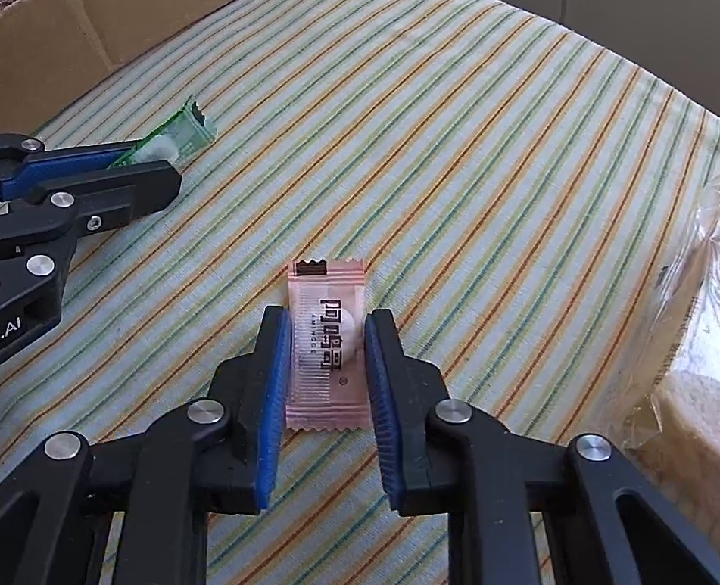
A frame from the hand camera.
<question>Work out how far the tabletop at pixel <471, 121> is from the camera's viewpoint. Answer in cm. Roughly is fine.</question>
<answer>16</answer>
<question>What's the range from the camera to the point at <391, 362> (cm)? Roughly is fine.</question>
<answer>10</answer>
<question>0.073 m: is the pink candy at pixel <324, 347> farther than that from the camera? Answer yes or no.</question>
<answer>Yes</answer>
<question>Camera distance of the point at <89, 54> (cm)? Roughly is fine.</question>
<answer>16</answer>
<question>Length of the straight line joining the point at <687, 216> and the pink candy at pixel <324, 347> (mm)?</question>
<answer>135</answer>
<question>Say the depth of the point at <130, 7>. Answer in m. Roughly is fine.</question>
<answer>0.16</answer>
